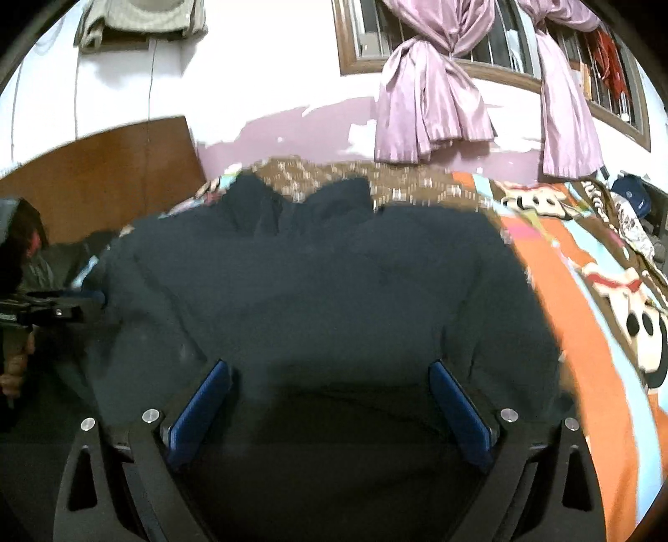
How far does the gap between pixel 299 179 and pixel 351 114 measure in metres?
0.479

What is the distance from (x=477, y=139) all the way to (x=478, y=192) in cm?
60.7

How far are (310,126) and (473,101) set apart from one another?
71.6cm

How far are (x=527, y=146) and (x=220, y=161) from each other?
153.5 cm

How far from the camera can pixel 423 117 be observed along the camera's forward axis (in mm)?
746

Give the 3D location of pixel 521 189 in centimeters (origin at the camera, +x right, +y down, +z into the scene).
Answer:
(69.0, -36.3, 68.4)

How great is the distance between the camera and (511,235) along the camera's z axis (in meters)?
0.286

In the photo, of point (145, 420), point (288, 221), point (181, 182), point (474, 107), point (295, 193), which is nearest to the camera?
point (145, 420)

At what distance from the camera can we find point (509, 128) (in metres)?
0.708

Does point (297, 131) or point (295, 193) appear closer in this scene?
point (295, 193)

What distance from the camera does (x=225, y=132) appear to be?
1092 millimetres

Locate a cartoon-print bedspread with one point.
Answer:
[585,292]

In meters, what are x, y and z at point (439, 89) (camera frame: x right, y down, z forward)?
(0.410, -0.756, 0.674)

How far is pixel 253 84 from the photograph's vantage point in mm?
904

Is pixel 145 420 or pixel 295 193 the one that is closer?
pixel 145 420

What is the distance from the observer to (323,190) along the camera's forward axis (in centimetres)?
33.7

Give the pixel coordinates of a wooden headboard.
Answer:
[96, 179]

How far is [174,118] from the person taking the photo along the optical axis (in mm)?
934

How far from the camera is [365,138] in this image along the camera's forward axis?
0.957m
